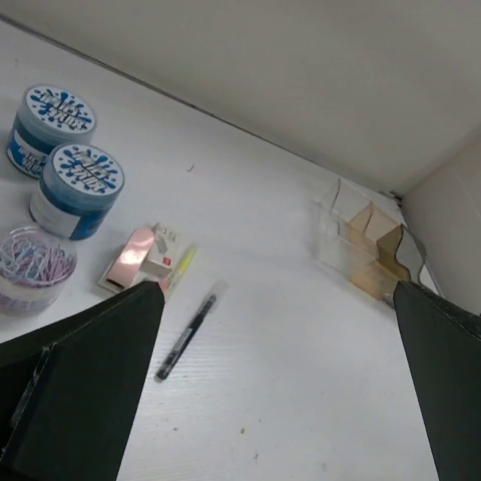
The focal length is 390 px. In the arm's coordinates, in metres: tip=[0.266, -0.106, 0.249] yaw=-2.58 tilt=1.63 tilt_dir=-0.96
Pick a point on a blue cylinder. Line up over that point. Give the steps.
Blue cylinder: at (54, 117)
Spot straight below the gripper: (79, 448)
Error right in the picture ~ -0.131 m
Error up in the picture ~ 0.238 m
Picture right, in the arm's axes = (cos(yaw), sin(yaw)) = (cos(-2.58), sin(-2.58)) = (-0.846, -0.533)
Picture up, in the arm's axes = (-sin(yaw), cos(yaw)) = (0.533, -0.846)
Move = error right * picture right + error up * picture up = -0.131 * (-0.846, -0.533) + 0.238 * (0.533, -0.846) = (0.238, -0.132) m
New position = tip + move = (0.266, -0.106) + (0.238, -0.132) = (0.504, -0.238) m
Length of the move = sqrt(0.238**2 + (-0.132)**2) = 0.272 m
Lined up already (within 0.02 m)? 0.272 >= 0.02, so no
